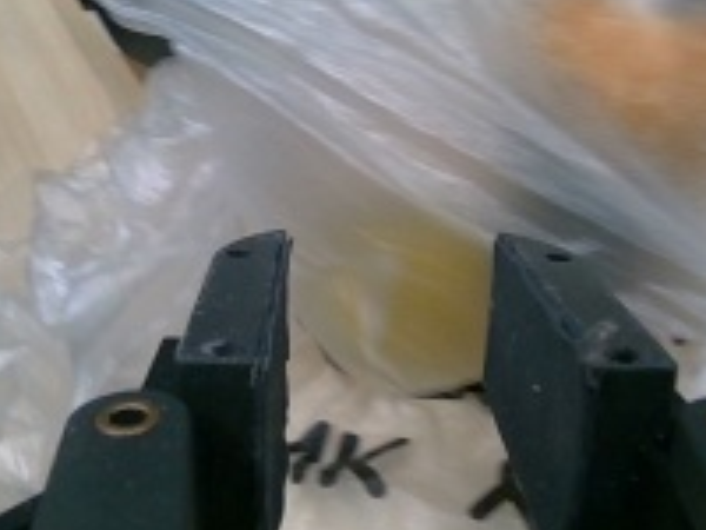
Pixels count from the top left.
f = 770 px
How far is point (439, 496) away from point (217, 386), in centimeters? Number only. 17.1
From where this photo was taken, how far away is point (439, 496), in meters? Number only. 0.229
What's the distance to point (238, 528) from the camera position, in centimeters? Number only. 7.7
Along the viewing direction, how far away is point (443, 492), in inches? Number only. 9.1
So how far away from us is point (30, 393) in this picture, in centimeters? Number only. 25.5
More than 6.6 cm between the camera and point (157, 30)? Yes
